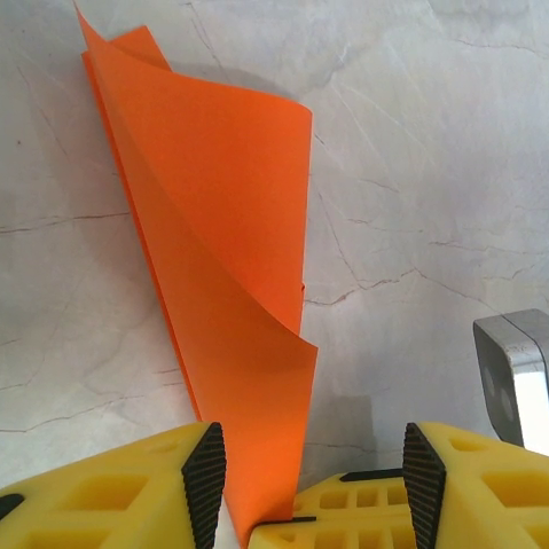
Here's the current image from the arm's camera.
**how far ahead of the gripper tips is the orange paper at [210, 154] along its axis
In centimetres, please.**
6.6

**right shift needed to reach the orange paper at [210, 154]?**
no

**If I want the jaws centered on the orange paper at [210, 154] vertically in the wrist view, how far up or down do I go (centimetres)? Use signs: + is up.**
4.6

